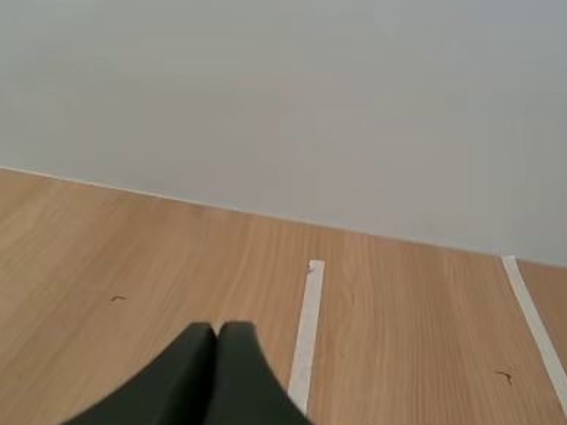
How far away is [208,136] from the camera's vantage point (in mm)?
477

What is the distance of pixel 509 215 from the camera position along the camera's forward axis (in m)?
0.475

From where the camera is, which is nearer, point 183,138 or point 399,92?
point 399,92

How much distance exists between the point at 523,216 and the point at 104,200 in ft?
1.170

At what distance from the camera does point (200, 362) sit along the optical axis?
0.314ft

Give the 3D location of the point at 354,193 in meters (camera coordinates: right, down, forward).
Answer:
(0.061, -0.017, 0.485)

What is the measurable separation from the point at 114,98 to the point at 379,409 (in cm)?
32.1

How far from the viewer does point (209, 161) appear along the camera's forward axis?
1.605ft

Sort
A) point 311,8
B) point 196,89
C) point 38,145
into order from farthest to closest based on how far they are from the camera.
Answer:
point 38,145 → point 196,89 → point 311,8

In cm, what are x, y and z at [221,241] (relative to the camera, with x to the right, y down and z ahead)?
(-5.0, 2.3, 45.6)

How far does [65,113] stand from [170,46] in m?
0.116

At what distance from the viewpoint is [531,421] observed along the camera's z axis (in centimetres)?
33.0

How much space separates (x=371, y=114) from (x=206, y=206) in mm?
166

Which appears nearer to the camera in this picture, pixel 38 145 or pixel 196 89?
pixel 196 89

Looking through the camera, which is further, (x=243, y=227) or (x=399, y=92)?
(x=243, y=227)

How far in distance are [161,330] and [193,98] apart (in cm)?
19.8

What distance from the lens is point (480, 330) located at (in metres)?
0.399

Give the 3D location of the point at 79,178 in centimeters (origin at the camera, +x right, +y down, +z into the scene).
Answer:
(-18.5, -3.1, 51.5)

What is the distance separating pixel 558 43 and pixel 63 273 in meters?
0.388

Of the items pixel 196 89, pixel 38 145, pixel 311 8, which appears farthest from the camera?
pixel 38 145

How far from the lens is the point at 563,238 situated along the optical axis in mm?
479

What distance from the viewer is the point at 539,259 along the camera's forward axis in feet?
1.611

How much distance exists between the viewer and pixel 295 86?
0.445 meters
